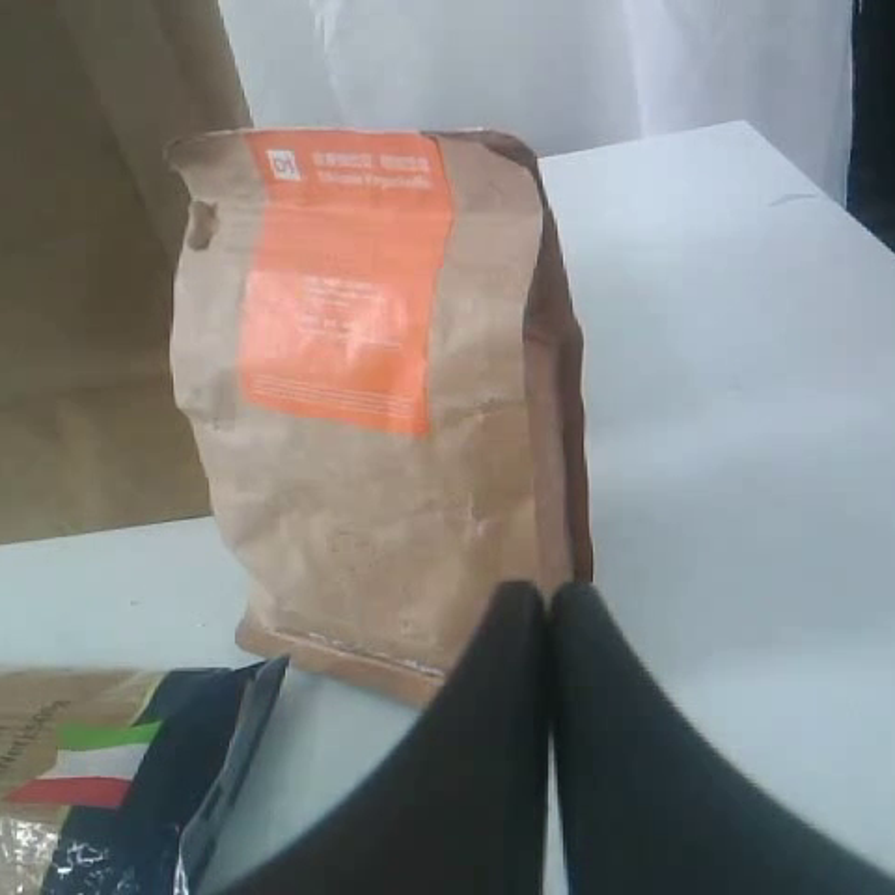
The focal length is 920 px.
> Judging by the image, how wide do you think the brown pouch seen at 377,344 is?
Something like 133 mm.
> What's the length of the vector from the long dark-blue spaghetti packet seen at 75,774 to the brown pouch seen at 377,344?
The distance is about 176 mm.
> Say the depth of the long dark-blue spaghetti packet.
Roughly 302 mm.
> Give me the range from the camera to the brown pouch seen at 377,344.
That's 266 mm.
